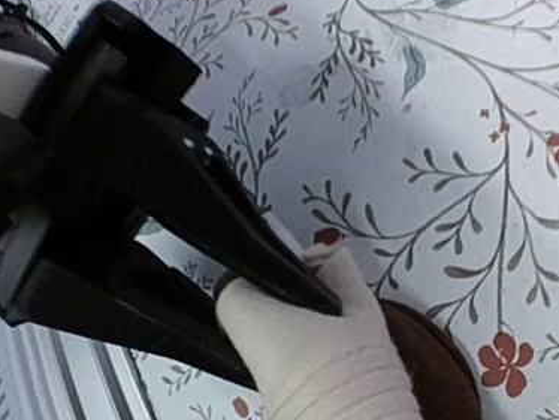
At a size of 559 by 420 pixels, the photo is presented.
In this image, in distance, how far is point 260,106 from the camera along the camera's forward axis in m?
0.228

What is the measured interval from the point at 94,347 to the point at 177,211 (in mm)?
138

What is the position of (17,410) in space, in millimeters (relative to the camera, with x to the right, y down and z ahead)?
(-151, 108, 247)

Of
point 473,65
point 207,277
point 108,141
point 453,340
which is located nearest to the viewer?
point 108,141

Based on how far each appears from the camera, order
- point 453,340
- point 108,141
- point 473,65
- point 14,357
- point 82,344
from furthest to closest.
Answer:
point 14,357 > point 82,344 > point 473,65 > point 453,340 > point 108,141

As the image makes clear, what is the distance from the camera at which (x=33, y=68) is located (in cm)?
12.3

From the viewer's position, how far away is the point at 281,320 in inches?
5.18

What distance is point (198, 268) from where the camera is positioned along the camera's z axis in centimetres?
21.1

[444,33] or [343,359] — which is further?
[444,33]

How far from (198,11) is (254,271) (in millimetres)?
215

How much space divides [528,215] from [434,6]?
4.06 inches

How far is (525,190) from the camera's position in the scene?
0.492ft

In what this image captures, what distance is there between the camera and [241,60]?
0.249 metres

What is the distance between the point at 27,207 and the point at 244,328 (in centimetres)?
6.7

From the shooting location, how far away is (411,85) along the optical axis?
0.188m

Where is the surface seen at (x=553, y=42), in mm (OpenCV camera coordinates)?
(99, -64, 163)

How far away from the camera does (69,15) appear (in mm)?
413

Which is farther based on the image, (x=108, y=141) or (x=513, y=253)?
(x=513, y=253)

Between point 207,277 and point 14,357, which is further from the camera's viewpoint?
point 14,357

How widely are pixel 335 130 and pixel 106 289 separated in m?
0.111

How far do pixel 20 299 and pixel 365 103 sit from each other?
14.2 cm

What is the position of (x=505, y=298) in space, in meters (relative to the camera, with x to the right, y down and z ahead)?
(0.068, 0.026, 0.141)

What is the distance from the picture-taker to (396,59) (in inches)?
7.77
